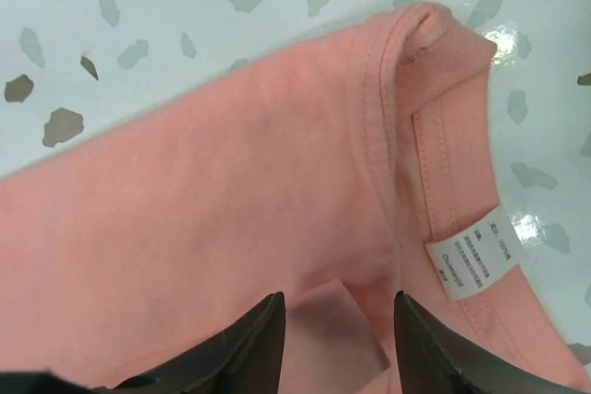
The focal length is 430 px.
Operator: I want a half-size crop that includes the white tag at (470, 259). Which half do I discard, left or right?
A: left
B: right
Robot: A
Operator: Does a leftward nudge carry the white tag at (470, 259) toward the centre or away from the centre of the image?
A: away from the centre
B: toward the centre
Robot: B
